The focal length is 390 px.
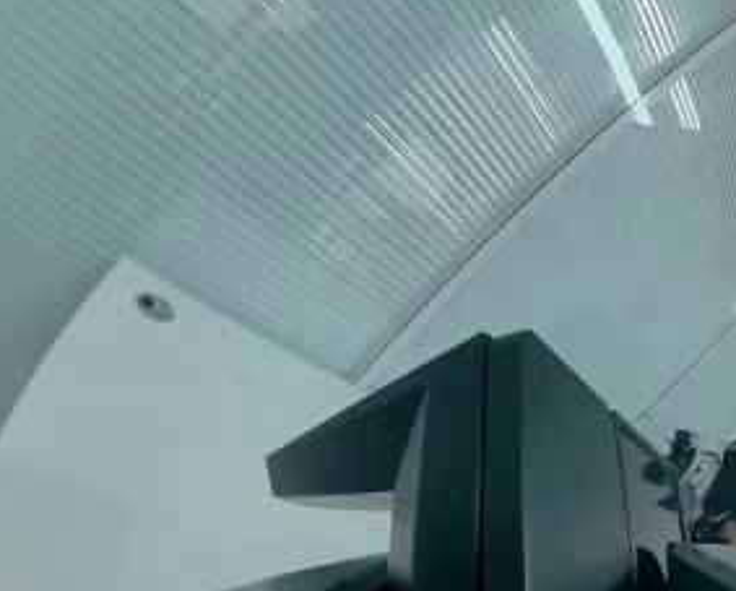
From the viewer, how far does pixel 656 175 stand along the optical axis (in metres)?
0.850

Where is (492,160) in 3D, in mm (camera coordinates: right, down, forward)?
(244, -293, 800)

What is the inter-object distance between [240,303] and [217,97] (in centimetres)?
38.1

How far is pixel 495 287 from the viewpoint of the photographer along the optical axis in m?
0.938

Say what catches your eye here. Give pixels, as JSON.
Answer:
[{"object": "telephone", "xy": [537, 584]}]

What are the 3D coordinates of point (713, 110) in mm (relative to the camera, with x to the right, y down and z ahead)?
(882, -578, 775)

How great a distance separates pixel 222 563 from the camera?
1.314 ft

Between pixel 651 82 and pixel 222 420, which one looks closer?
pixel 222 420

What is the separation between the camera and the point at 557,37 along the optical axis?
0.686 meters

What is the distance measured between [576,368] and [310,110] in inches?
39.92

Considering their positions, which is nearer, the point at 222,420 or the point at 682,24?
the point at 222,420

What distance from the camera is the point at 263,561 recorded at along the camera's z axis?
43.3 centimetres

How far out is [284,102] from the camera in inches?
27.86

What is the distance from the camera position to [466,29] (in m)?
0.676

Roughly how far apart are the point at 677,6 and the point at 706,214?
640 millimetres

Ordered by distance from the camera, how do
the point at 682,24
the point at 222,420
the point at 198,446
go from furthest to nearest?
1. the point at 682,24
2. the point at 222,420
3. the point at 198,446

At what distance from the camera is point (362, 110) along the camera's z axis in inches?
28.72

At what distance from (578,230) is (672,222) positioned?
35.5cm
